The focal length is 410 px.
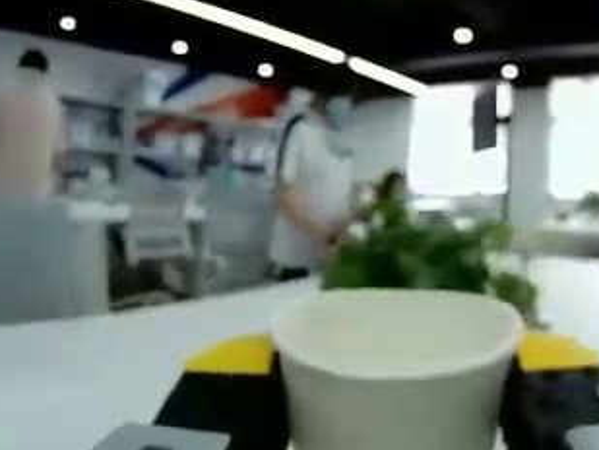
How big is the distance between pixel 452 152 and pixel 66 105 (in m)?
5.17

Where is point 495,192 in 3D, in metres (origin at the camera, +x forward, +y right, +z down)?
(5.034, 2.581, -0.379)

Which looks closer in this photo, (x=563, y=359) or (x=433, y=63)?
(x=563, y=359)

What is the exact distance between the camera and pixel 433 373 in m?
0.08

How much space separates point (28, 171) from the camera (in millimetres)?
1769

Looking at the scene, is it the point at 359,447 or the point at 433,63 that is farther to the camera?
the point at 433,63

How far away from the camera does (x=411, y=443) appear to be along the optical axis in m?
0.08

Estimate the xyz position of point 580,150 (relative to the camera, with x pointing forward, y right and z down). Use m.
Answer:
(4.299, 3.536, -0.857)

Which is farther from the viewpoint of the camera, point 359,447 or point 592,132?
point 592,132

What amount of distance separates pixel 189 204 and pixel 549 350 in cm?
294.7

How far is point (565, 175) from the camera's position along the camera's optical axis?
4459 mm

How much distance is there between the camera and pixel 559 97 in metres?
4.46

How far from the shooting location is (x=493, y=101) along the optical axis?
1.80 m

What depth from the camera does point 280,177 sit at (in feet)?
5.05

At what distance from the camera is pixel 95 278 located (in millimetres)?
2448

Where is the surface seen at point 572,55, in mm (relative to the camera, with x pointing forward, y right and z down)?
(3738, 3147, -1922)

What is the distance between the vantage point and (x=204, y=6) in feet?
11.08

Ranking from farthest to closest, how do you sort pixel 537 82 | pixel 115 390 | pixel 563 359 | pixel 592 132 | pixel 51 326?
pixel 537 82
pixel 592 132
pixel 51 326
pixel 115 390
pixel 563 359

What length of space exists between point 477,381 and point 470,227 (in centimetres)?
65.7

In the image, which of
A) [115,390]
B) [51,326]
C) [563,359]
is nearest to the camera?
[563,359]

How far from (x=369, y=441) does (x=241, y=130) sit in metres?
5.84

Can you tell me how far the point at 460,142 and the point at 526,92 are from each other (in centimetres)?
119.4

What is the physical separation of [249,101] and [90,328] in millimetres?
5631
